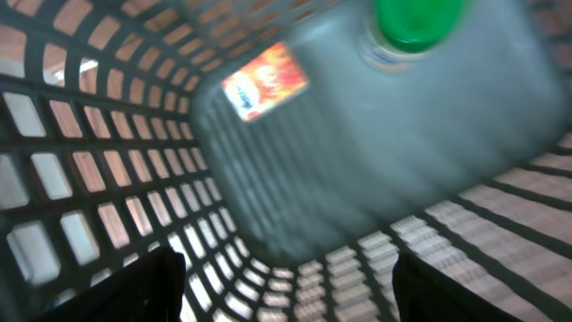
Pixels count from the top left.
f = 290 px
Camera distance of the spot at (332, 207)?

314 millimeters

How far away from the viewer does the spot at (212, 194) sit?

295 millimeters

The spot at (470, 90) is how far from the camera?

297 millimeters

